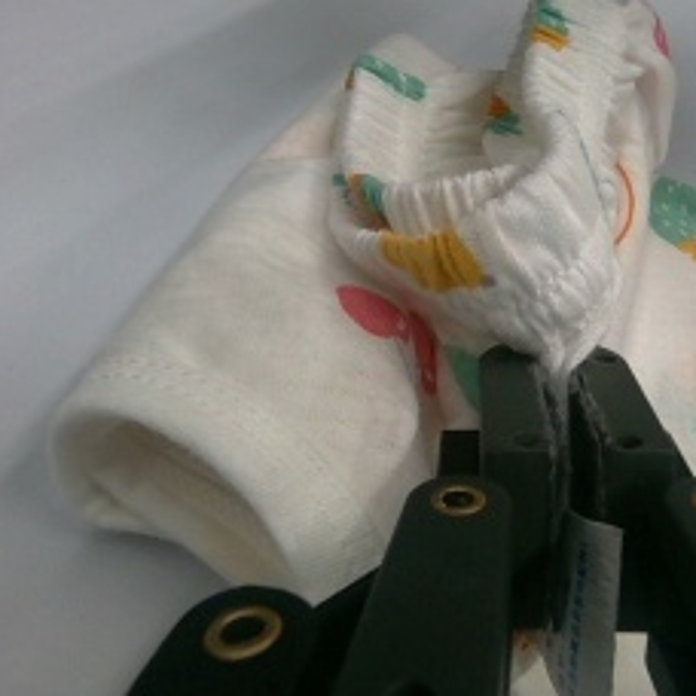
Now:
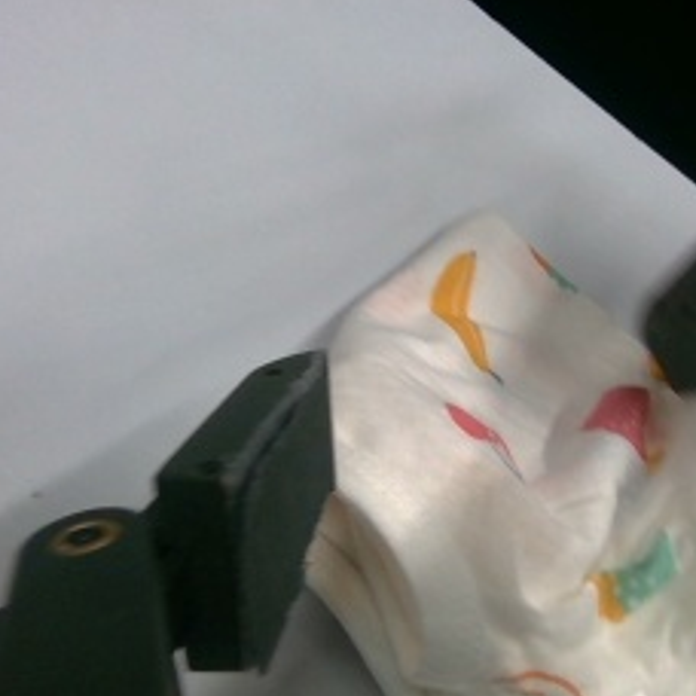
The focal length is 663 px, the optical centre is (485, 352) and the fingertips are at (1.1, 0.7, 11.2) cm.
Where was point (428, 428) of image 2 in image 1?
[307, 326]
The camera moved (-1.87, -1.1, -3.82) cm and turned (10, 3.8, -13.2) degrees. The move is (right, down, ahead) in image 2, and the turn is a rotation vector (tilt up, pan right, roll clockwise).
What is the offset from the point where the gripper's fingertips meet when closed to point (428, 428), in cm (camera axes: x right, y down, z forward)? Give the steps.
Same point in image 1: (307, 326)
Lens distortion: small
With the camera's turn undone = (307, 326) rotated by (-10, -3.8, 13.2) degrees = (256, 396)
Shift in x = 256 − 428 = -172 px
Pixels from centre = 256 − 485 = -229 px
Depth = (focal length × move right − pixels from centre × move ahead) ÷ shift = (663 × (-1.87) − (-229) × (-3.82)) ÷ (-172) = (-1239.81 − 874.78) ÷ (-172) = -2114.59 ÷ (-172) = 12.3 cm
Right of the camera = (x − centre x) × depth ÷ focal length = (428 − 485) × 12.3 ÷ 663 = -1.1 cm
Down from the camera = (y − centre y) × depth ÷ focal length = (428 − 352) × 12.3 ÷ 663 = 1.4 cm
Offset = (right, down, depth) − fingertips = (-1.1, 1.4, 12.3) − (1.1, 0.7, 11.2) = (-2.2, 0.7, 1.1) cm
Between the fingers? maybe
